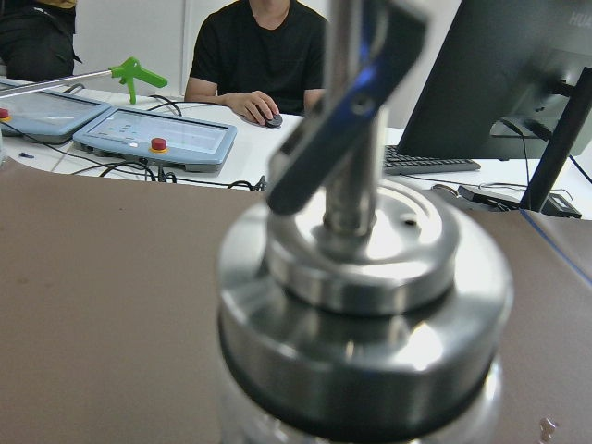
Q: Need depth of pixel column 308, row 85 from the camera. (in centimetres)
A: 144.2cm
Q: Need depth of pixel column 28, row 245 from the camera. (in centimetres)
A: 43.8cm
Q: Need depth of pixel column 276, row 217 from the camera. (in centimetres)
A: 13.1cm
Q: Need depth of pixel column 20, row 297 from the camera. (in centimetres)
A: 37.9cm
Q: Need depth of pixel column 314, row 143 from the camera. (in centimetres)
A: 11.0cm
